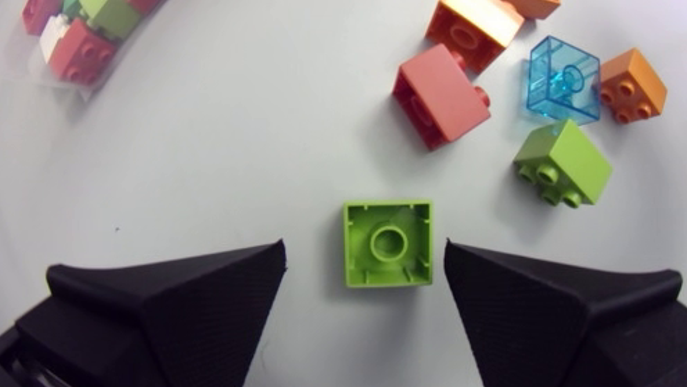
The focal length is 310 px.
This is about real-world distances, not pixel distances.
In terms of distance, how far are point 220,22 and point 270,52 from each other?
0.04m

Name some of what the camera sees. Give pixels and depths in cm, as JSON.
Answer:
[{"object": "lime green brick", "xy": [387, 243], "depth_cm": 12.1}, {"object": "red brick", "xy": [439, 95], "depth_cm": 9.7}]

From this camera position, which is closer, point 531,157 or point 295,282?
point 531,157

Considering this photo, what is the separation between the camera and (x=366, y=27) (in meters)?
0.13

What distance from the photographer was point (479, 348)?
0.08 m

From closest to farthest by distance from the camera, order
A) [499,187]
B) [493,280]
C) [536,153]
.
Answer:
[493,280] < [536,153] < [499,187]

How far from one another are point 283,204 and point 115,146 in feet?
0.35

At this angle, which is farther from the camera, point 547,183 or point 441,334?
point 441,334

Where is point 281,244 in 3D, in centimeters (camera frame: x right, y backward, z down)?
(-2.2, -11.1, 1.9)

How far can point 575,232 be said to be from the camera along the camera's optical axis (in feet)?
0.41

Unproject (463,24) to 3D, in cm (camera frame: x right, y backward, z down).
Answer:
(4.5, -10.1, -6.4)

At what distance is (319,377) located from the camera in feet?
0.45

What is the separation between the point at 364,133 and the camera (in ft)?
0.43

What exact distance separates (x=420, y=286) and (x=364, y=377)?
0.06 m

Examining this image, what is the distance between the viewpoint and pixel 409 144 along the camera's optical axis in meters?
0.13

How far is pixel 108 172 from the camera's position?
142 mm

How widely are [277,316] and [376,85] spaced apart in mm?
114

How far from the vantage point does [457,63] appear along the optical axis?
10.0 centimetres
